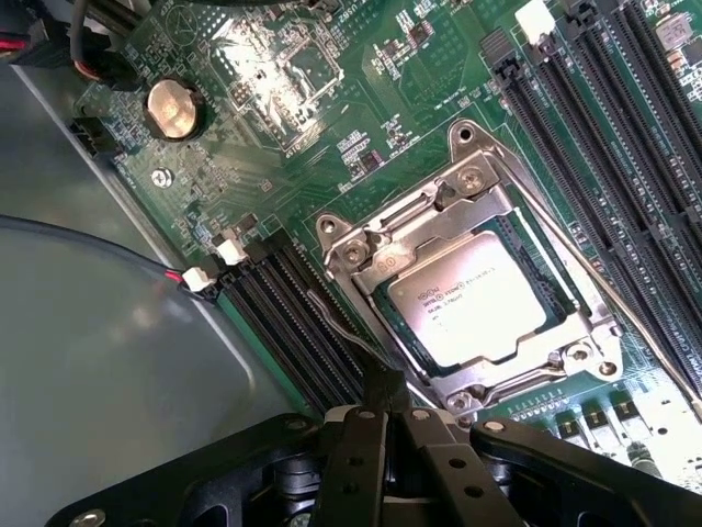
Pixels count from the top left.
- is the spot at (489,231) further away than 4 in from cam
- yes
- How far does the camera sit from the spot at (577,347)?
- The depth is 14.3 cm.
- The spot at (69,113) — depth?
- I'd say 16.8 cm.
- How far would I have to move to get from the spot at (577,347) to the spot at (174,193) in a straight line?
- Looks like 15.9 cm.
